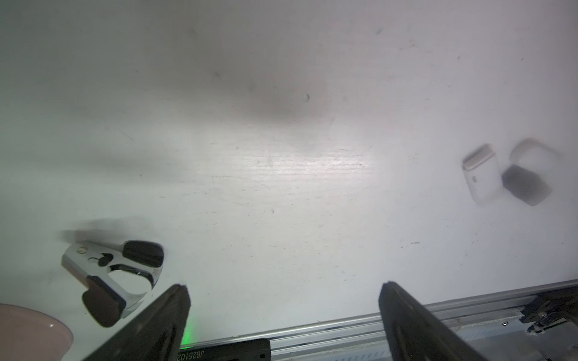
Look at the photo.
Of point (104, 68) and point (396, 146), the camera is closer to point (104, 68).
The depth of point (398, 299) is 8 centimetres.
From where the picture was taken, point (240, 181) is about 13 centimetres away.
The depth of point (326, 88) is 11 centimetres.
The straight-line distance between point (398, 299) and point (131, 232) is 16 centimetres.
